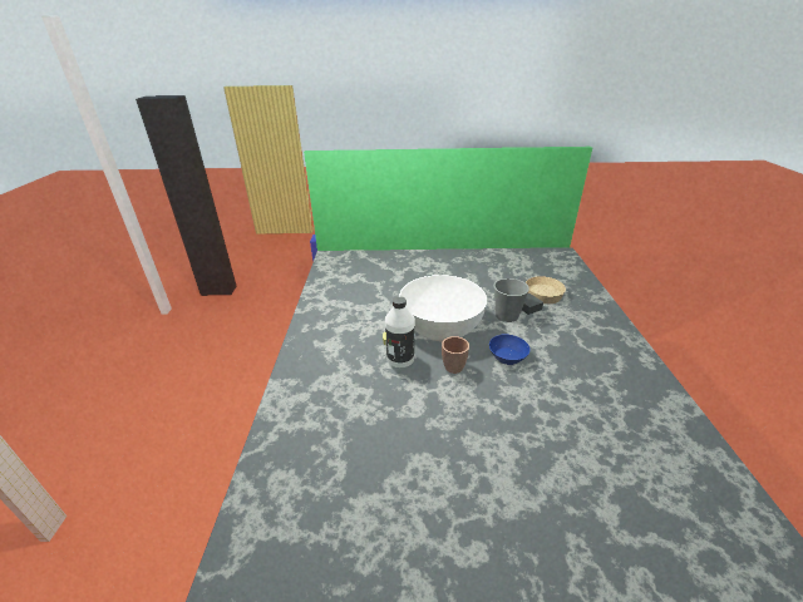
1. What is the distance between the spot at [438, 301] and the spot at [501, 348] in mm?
227
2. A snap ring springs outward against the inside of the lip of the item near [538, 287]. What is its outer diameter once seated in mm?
109
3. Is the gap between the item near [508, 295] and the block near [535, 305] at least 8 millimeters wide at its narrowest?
yes
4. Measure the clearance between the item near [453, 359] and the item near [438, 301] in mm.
22
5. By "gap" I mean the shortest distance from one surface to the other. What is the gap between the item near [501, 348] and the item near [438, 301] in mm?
48
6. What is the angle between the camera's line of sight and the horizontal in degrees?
33
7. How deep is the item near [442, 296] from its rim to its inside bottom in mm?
91
